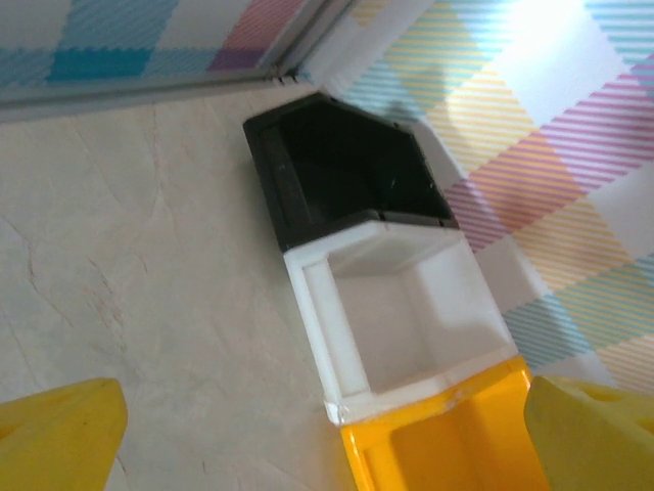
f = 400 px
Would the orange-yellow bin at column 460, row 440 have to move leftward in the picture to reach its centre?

yes

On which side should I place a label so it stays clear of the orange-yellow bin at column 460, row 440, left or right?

left

